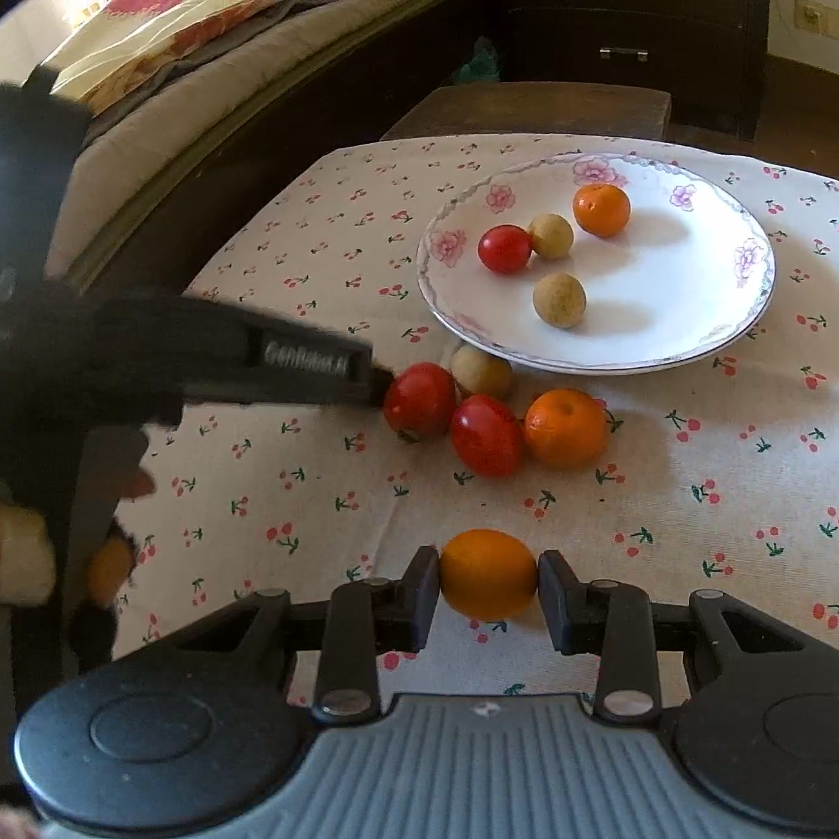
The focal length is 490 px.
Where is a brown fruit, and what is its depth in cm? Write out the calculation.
Position in the image: (481, 371)
Edges: (450, 362), (510, 388)
Apparent size = √((510 - 450)² + (388 - 362)²) = 65 px
Actual size ≈ 2.9 cm
Depth = focal length × actual size / apparent size = 490 × 2.9 / 65 = 21.9 cm
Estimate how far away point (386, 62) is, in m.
0.490
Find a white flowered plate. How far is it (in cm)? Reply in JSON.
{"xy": [675, 277], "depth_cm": 23.0}
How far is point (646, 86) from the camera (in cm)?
68.4
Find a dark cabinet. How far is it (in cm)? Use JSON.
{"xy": [630, 58], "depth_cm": 64.2}
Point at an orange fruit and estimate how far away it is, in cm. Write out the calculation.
Position in the image: (490, 574)
Edges: (488, 528), (488, 621)
Apparent size = 621 - 528 = 93 px
Actual size ≈ 2.7 cm
Depth = focal length × actual size / apparent size = 490 × 2.7 / 93 = 14.2 cm
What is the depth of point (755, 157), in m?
0.670
